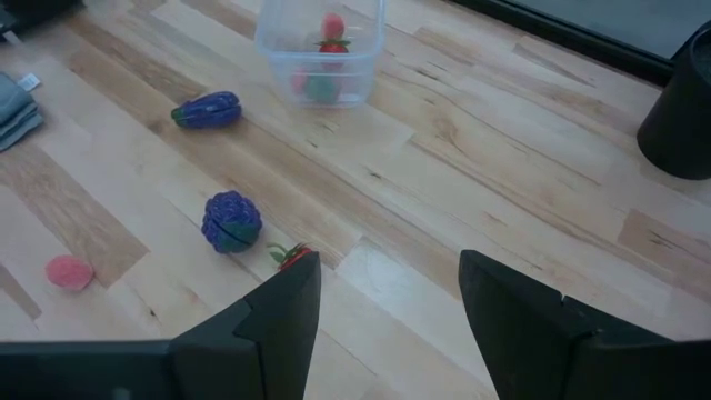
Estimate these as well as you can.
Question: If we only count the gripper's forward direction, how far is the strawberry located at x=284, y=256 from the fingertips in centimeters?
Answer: 18.5 centimetres

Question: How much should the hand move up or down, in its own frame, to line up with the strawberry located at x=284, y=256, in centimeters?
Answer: 10.0 centimetres down

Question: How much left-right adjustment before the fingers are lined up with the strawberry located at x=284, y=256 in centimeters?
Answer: 7.5 centimetres to the left

